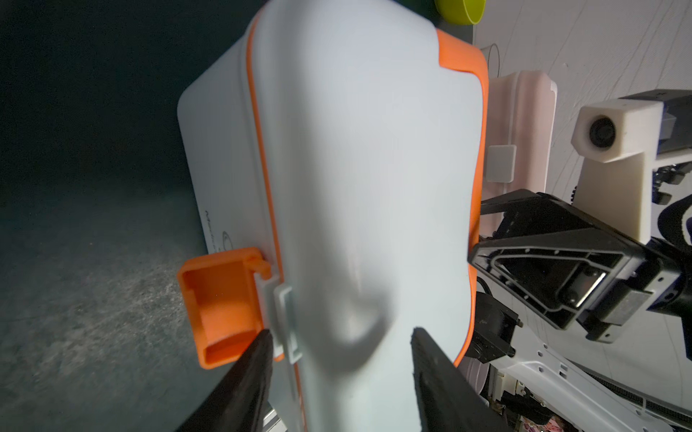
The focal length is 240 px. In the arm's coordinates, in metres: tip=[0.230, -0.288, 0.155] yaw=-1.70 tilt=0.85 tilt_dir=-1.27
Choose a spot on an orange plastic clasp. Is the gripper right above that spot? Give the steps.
Orange plastic clasp: at (220, 310)
Where the gripper would land: (341, 346)
Gap right in the image ≈ -0.028 m
Gap up in the image ≈ 0.006 m
Image right, in the arm's axes = (cos(yaw), sin(yaw)) = (cos(-1.70), sin(-1.70)) = (-0.129, -0.992)
Image up, in the arm's axes = (-sin(yaw), cos(yaw)) = (0.992, -0.129)
Move = gap right * image right + gap up * image up = -0.028 * (-0.129, -0.992) + 0.006 * (0.992, -0.129) = (0.010, 0.027) m
New position = tip + move = (0.230, -0.288) + (0.010, 0.027) = (0.240, -0.261) m
Distance to move = sqrt(0.010^2 + 0.027^2) = 0.029 m
Lined up (within 0.02 m)? 0.029 >= 0.02, so no
